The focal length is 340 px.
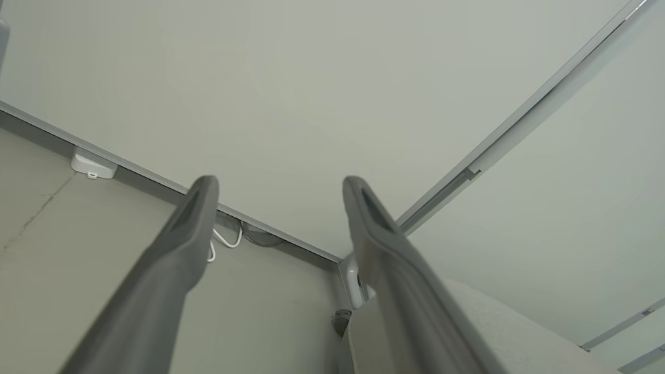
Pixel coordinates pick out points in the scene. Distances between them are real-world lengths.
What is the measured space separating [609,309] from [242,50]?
1616mm

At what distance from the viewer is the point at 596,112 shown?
2.706 feet

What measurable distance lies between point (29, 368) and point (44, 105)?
19.29 inches

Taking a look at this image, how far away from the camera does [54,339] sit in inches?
18.36

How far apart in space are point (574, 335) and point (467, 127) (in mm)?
1172

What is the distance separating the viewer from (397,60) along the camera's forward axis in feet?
2.211

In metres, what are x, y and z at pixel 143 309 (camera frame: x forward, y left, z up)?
(0.064, 0.037, -0.024)

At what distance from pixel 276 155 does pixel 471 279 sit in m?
0.777

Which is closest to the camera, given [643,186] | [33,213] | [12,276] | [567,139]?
[12,276]

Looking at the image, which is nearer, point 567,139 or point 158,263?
point 158,263

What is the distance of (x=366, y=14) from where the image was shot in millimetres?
611

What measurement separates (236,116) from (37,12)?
403mm

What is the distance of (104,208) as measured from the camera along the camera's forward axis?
0.674 metres

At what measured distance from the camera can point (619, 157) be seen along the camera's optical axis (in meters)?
0.918

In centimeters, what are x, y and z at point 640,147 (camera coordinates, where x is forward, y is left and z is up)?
(90.9, -78.5, 10.1)

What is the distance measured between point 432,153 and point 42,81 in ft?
2.801

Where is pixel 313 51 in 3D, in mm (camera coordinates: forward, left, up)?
(636, 36, 264)

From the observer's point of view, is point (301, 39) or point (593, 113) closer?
point (301, 39)

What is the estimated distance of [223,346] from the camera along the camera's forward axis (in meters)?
0.657

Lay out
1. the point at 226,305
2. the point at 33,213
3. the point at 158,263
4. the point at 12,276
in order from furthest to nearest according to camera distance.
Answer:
the point at 226,305 → the point at 33,213 → the point at 12,276 → the point at 158,263

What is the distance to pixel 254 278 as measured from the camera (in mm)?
832

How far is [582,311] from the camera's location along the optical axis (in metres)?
1.367
